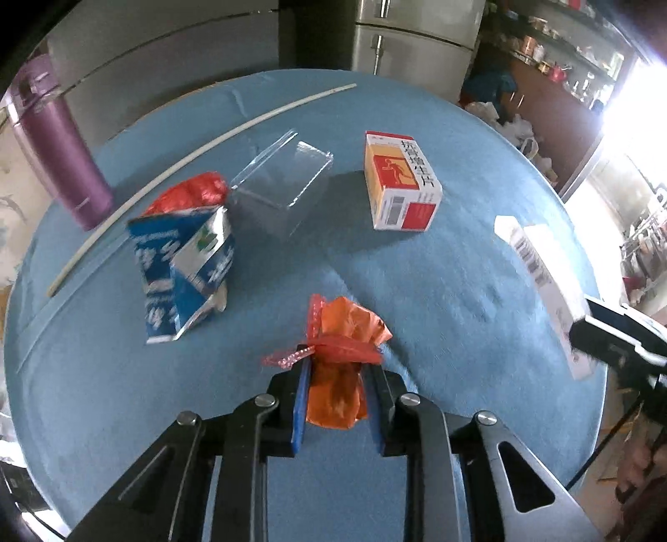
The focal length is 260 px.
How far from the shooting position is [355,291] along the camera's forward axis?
0.169 m

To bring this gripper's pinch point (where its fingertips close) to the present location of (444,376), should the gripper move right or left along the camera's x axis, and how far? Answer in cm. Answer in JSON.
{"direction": "right", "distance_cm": 7.0}

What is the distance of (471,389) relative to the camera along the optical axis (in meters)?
0.142

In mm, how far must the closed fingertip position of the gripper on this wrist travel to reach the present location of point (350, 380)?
21

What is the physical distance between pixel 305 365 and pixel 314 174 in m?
0.126

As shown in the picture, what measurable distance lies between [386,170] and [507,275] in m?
0.138

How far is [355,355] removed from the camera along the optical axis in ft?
0.361

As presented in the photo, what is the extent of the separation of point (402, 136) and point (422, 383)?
19.7 cm

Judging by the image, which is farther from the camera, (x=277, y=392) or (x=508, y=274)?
(x=508, y=274)

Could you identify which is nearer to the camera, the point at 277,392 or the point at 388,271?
the point at 277,392

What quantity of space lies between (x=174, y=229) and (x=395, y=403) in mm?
153

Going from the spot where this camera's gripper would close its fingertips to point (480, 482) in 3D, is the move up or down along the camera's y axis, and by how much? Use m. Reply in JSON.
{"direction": "down", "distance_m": 0.018}

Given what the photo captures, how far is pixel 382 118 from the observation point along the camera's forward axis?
0.299 metres

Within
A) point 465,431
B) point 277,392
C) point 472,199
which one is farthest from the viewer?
point 472,199

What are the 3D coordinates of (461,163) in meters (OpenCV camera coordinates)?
(0.158, -0.152, 0.264)

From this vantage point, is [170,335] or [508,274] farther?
[508,274]

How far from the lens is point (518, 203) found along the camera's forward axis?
244mm

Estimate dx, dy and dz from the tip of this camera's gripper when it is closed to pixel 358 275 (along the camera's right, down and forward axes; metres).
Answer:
(0.017, -0.041, 0.044)

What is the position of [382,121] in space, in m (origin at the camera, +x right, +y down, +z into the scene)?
(0.067, -0.226, 0.294)

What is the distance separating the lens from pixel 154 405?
0.396 ft

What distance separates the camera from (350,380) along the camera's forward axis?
0.371 ft

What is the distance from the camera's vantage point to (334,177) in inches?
8.76

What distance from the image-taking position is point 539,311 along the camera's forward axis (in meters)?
0.174

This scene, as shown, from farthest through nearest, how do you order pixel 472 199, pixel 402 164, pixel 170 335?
1. pixel 472 199
2. pixel 402 164
3. pixel 170 335

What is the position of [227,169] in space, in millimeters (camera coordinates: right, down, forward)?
(-107, -117, 222)

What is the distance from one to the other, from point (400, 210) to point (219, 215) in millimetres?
126

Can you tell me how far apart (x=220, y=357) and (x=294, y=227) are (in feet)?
0.348
